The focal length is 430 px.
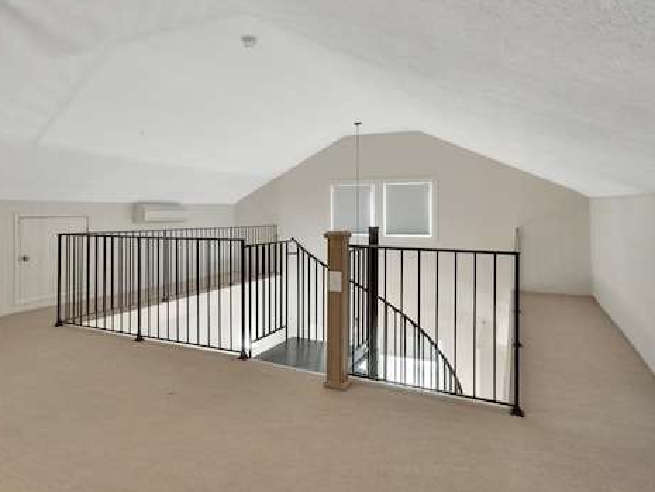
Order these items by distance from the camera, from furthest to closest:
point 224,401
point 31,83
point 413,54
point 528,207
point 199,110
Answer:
point 528,207 > point 199,110 > point 31,83 > point 224,401 > point 413,54

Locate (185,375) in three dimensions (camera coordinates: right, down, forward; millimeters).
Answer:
(-1053, 957, 3094)

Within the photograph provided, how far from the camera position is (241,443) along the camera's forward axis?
217 centimetres

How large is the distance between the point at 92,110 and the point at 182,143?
1523 mm

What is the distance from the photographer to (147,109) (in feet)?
14.7

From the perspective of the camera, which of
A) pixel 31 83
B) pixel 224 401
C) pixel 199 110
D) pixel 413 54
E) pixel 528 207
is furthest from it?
pixel 528 207

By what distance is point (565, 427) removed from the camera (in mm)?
2434

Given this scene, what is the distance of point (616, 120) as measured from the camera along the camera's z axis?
188 cm

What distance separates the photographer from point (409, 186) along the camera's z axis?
26.1ft

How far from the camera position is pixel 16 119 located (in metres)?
3.59

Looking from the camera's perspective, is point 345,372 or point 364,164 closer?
point 345,372

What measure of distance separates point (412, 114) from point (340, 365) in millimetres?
3842

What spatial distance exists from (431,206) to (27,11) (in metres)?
6.23

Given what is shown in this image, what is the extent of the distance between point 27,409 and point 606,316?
571cm

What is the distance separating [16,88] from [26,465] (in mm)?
2823

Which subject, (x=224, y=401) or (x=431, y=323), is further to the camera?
(x=431, y=323)

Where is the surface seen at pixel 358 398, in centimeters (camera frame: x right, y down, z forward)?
(19, 97, 275)

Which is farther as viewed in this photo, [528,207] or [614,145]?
[528,207]

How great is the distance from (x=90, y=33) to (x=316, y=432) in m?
3.17

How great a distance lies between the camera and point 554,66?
5.05ft

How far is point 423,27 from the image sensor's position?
5.66 feet

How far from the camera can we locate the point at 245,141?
6.41 meters

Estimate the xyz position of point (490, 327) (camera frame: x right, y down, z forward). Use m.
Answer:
(2.65, 1.35, 7.28)
